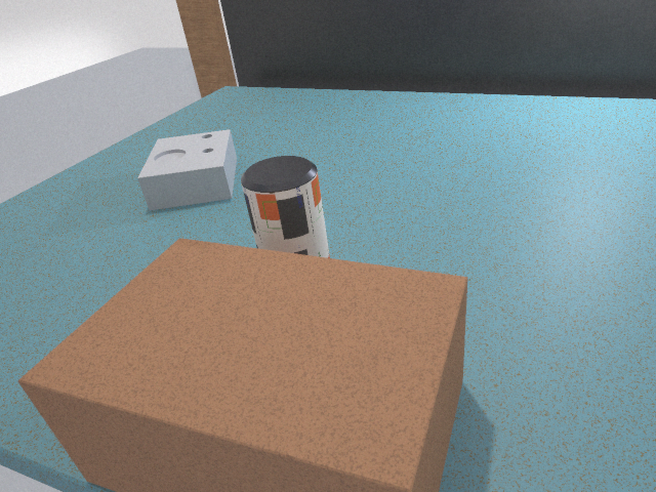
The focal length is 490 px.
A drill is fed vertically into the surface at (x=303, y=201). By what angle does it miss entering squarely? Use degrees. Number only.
90
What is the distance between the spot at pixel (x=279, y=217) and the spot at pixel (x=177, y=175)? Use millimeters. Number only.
278
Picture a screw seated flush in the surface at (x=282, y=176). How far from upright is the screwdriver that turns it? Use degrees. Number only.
0
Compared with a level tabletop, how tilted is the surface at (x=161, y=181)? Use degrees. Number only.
90
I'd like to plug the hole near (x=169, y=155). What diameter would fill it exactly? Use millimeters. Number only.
43
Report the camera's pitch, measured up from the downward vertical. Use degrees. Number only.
57
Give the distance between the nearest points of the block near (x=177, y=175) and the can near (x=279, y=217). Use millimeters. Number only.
187
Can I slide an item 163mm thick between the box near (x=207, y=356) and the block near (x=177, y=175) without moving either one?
Yes.
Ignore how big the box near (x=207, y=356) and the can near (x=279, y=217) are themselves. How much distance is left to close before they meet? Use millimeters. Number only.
51
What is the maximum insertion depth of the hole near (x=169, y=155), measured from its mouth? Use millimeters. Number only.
5
